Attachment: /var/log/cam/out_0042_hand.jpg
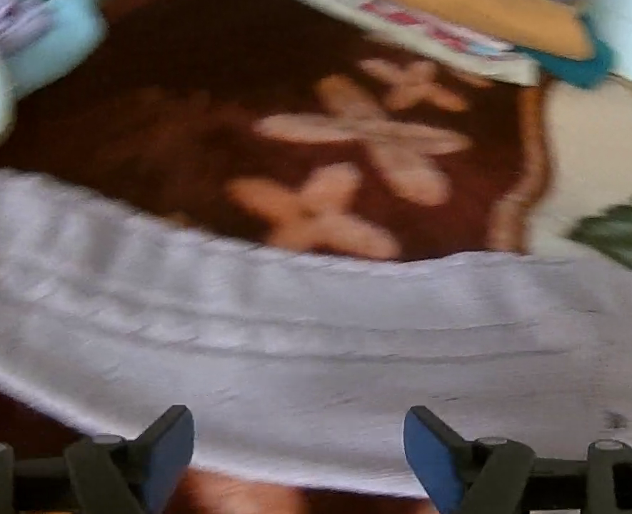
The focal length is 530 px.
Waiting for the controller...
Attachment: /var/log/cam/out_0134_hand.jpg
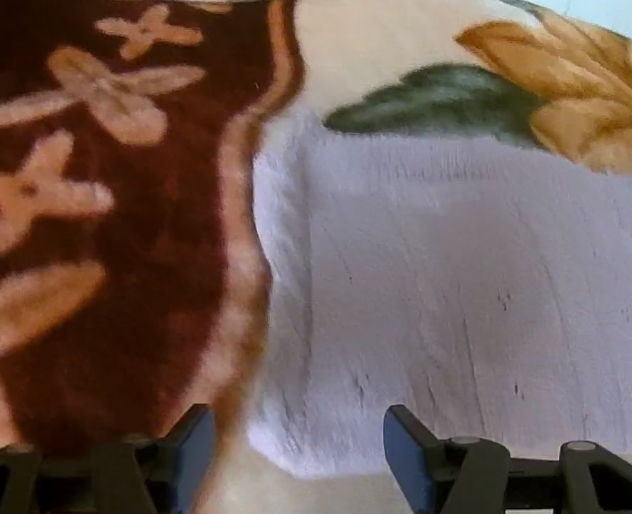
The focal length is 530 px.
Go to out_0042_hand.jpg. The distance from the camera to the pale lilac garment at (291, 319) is 9.9 inches.
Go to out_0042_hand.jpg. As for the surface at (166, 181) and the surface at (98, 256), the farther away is the surface at (166, 181).
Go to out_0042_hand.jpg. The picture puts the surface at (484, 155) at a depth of 17.4 inches.
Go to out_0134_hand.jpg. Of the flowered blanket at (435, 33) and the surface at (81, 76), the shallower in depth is the surface at (81, 76).
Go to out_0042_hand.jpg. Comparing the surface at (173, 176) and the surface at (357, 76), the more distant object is the surface at (357, 76).
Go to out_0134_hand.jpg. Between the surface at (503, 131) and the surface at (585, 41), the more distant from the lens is the surface at (585, 41).
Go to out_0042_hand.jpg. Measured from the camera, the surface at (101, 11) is 15.8 inches away.
